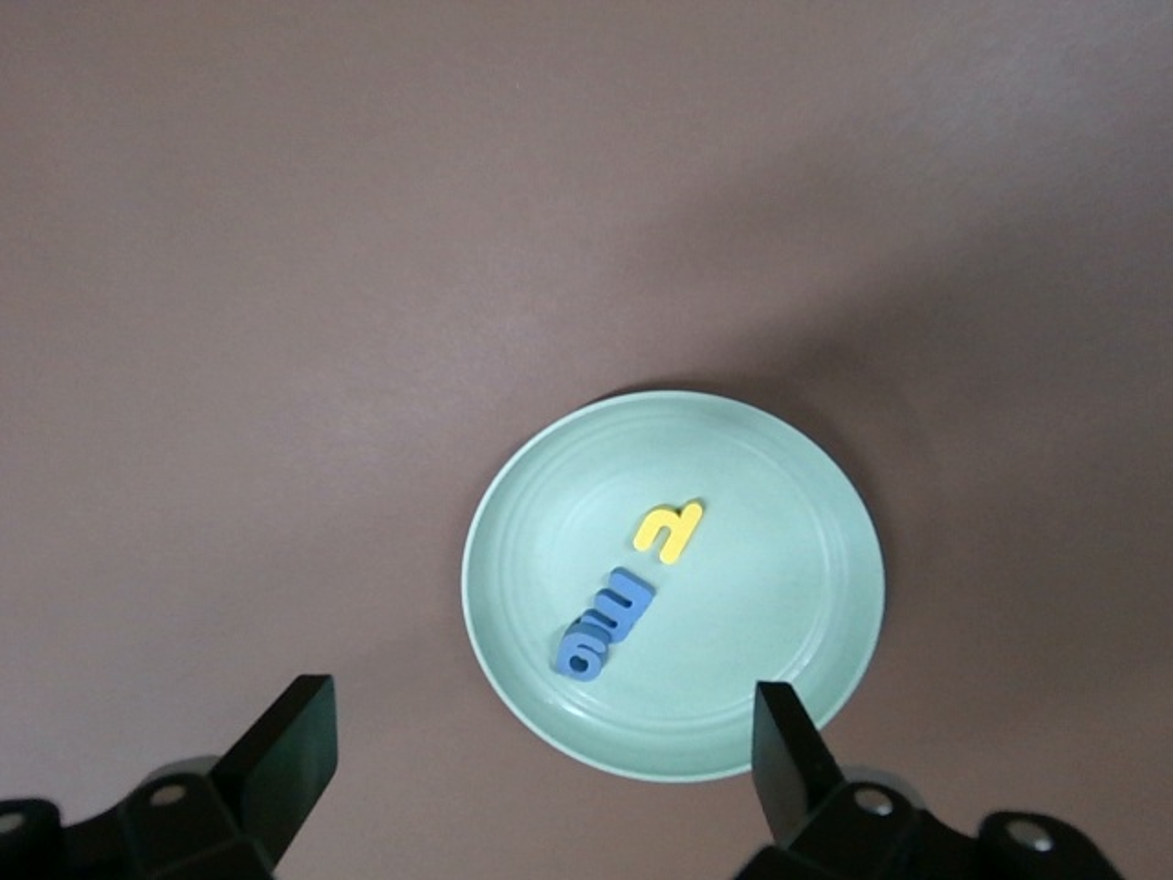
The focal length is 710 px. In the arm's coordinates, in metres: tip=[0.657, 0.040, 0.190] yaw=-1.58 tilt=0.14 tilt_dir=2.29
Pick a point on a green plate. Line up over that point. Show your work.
Green plate: pixel (807, 514)
Where the gripper would land: (613, 502)
Error right in the picture ≈ 0.093 m
Error up in the picture ≈ -0.004 m
Picture right, in the arm's axes = (cos(yaw), sin(yaw)) = (cos(-1.58), sin(-1.58)) = (-0.009, -1.000)
Picture up, in the arm's axes = (-sin(yaw), cos(yaw)) = (1.000, -0.009)
Move = error right * picture right + error up * picture up = 0.093 * (-0.009, -1.000) + (-0.004) * (1.000, -0.009) = (-0.005, -0.093) m
Goal = tip + move = (0.657, 0.040) + (-0.005, -0.093) = (0.652, -0.053) m
Length of the move = sqrt((-0.005)^2 + (-0.093)^2) = 0.093 m
Lined up before moving (within 0.02 m)? 0.093 >= 0.02, so no
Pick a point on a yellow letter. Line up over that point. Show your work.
Yellow letter: pixel (675, 528)
Where the gripper would land: (613, 502)
Error right in the picture ≈ 0.030 m
Error up in the picture ≈ -0.012 m
Picture right, in the arm's axes = (cos(yaw), sin(yaw)) = (cos(-1.58), sin(-1.58)) = (-0.009, -1.000)
Picture up, in the arm's axes = (-sin(yaw), cos(yaw)) = (1.000, -0.009)
Move = error right * picture right + error up * picture up = 0.030 * (-0.009, -1.000) + (-0.012) * (1.000, -0.009) = (-0.012, -0.030) m
Goal = tip + move = (0.657, 0.040) + (-0.012, -0.030) = (0.645, 0.010) m
Length of the move = sqrt((-0.012)^2 + (-0.030)^2) = 0.032 m
Lined up before moving (within 0.02 m)? 0.032 >= 0.02, so no
